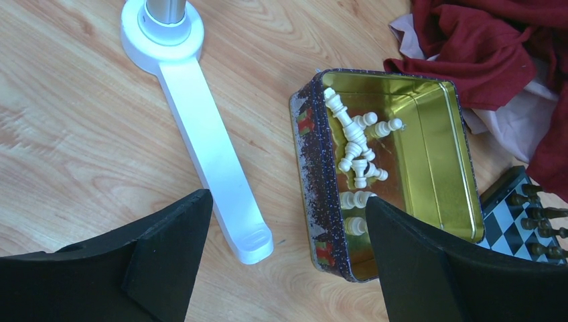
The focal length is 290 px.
Estimate the distance between the fingertips and the small cream pawn at pixel (353, 150). Roughly is fine.
144 mm
To center the gripper on the gold tin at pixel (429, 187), go left or right?
Right
would 200 mm of forward travel leave the gripper short of the gold tin
(yes/no)
No
